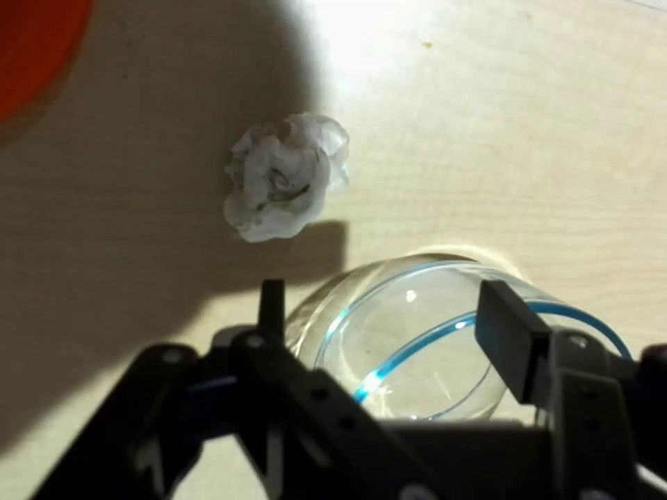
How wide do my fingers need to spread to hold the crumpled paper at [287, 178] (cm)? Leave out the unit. 5.7
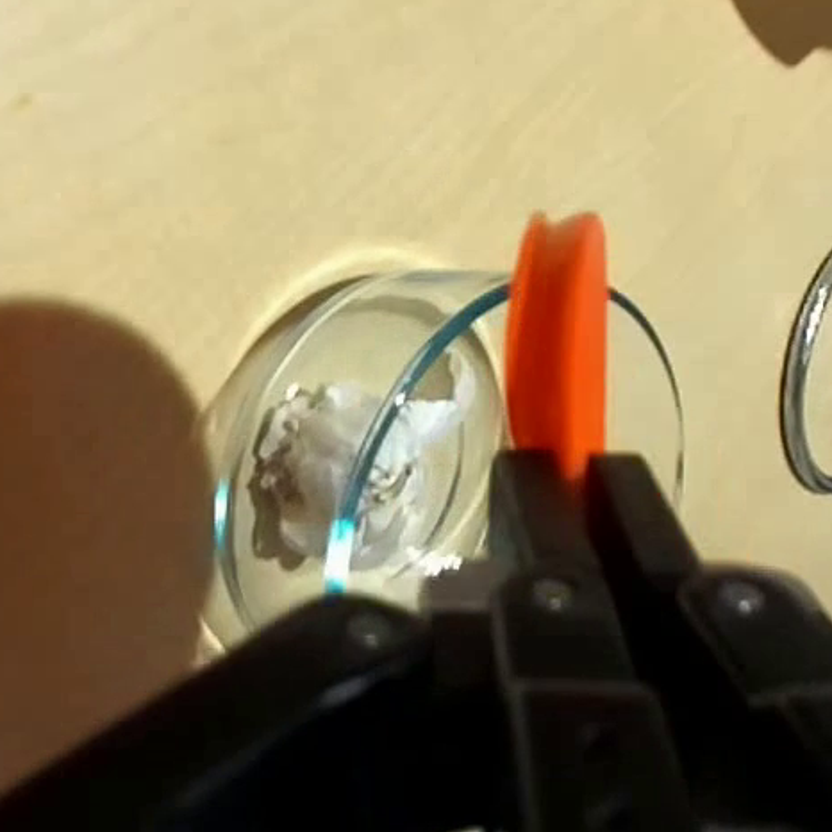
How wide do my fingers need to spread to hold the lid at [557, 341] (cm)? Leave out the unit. 1.3
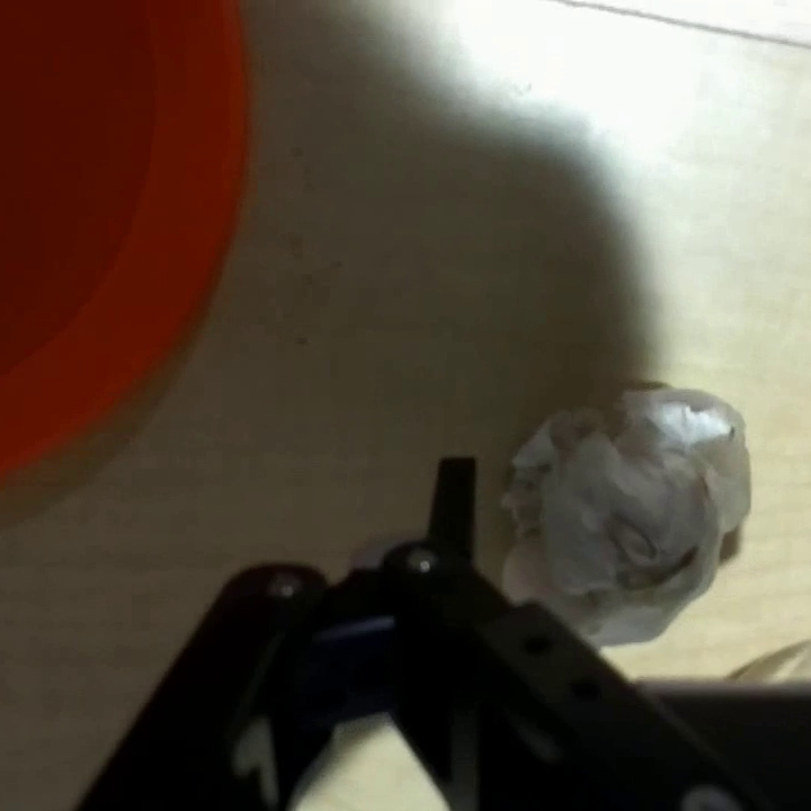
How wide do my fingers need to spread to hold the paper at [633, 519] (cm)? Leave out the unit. 5.4
